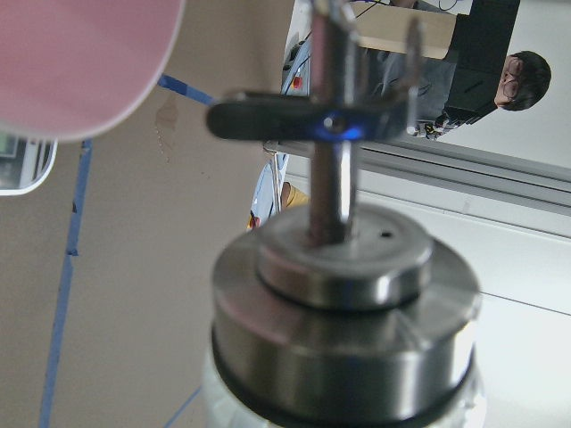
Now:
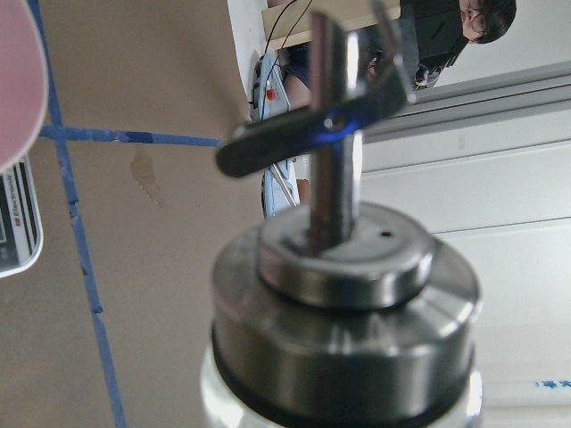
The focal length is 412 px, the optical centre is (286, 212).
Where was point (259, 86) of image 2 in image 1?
[289, 69]
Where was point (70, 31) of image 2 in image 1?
out of view
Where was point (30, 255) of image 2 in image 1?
[33, 179]
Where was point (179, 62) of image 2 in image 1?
[238, 22]
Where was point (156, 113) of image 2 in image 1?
[199, 66]
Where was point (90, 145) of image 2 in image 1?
hidden
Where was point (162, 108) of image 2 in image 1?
[206, 63]
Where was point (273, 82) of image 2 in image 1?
[303, 71]
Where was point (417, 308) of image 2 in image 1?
moved
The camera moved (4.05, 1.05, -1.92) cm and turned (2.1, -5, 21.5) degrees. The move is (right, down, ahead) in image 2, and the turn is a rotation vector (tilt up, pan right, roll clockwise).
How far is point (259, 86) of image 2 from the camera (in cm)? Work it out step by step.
Match in image 1: (289, 69)
Lens distortion: small
With the camera's turn undone = (289, 69) rotated by (-2.1, 5, -21.5) degrees = (275, 88)
Disparity in x = 275 - 259 = 16 px
Pixels from centre = 275 - 286 = -11 px
Depth = (focal length · move right - pixels from centre · move ahead) / disparity = (412 · 4.05 - (-11) · (-1.92)) / 16 = (1668.6 - 21.12) / 16 = 1647.48 / 16 = 103.0 cm
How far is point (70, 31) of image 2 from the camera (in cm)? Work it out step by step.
Match in image 1: out of view, so can't triangulate
Depth by eye ≈ 31.0 cm
